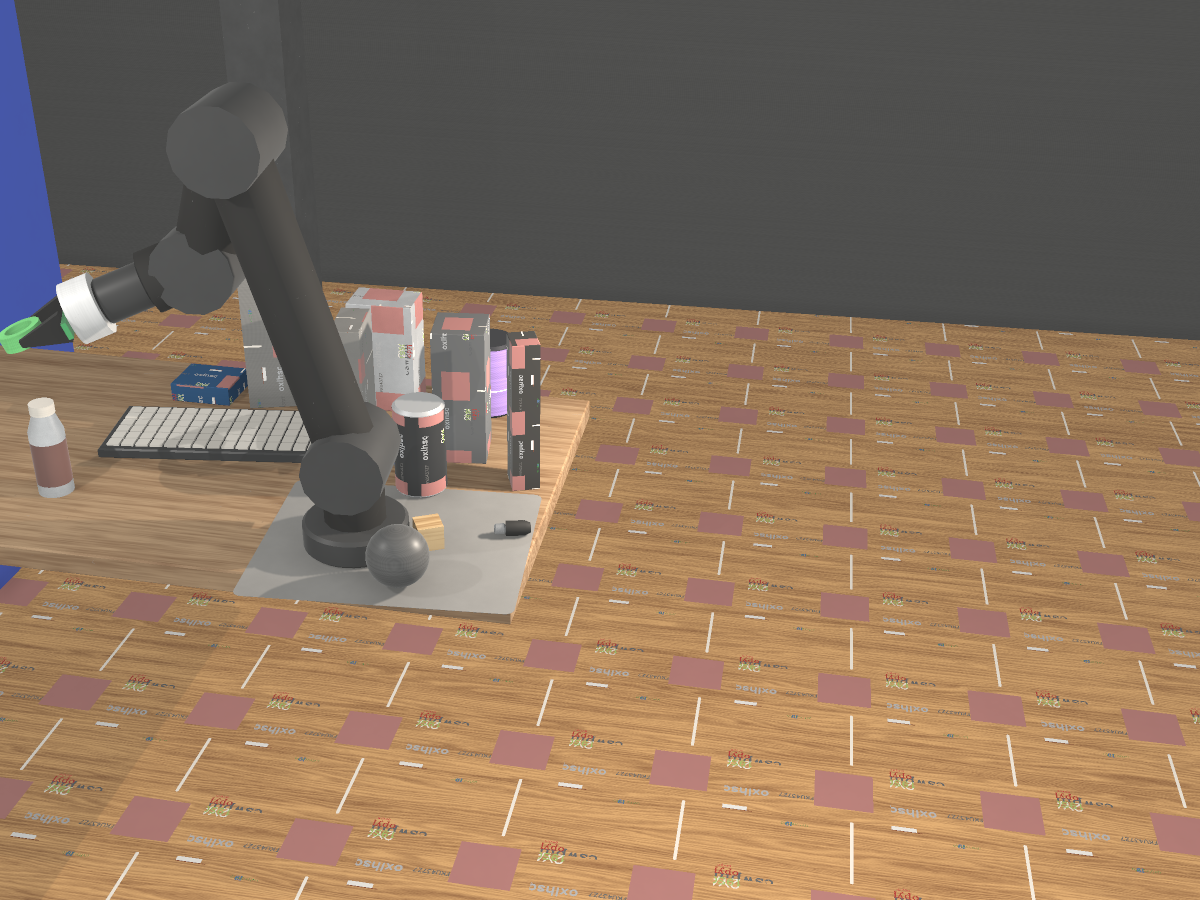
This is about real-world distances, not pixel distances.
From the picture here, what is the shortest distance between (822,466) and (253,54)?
71.43 inches

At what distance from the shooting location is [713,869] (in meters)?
2.336

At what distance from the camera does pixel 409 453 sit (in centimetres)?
169.3

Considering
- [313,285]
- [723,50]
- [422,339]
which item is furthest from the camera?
[723,50]

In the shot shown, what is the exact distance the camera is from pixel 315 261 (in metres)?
2.857

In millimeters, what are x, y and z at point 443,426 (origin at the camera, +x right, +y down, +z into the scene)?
(-196, -29, 1701)

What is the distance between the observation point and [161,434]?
1.827 metres

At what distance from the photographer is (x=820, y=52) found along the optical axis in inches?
164.10

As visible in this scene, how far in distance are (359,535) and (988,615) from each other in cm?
186.9

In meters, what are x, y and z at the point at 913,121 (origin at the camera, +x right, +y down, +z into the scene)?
(0.977, -1.023, 4.233)

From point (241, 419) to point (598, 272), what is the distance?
2815mm

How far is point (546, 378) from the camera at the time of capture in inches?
160.20

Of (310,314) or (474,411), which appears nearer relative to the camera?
(310,314)

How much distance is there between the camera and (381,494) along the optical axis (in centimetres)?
159.0

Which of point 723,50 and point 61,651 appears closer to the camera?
point 61,651

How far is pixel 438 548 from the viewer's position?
5.317ft

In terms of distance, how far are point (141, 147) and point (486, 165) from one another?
1.177 metres
